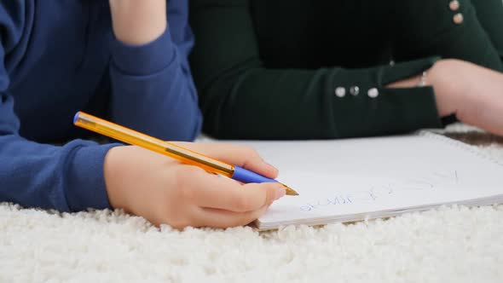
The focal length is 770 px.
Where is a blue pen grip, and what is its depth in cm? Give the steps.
Position in the image: (249, 176)
Endpoints: (234, 173), (276, 181)
Apparent size = sqrt((276 - 234)^2 + (181 - 173)^2) = 43 px
Actual size ≈ 2.7 cm
Depth = focal length * actual size / apparent size = 770 * 2.7 / 43 = 48.3 cm
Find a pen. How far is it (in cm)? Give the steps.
Position in the image: (170, 149)
Endpoints: (73, 117), (297, 193)
Apparent size = sqrt((297 - 73)^2 + (193 - 117)^2) = 237 px
Actual size ≈ 14.1 cm
Depth = focal length * actual size / apparent size = 770 * 14.1 / 237 = 45.8 cm
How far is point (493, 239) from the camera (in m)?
0.454
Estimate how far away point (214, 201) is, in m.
0.459
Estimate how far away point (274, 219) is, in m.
0.470
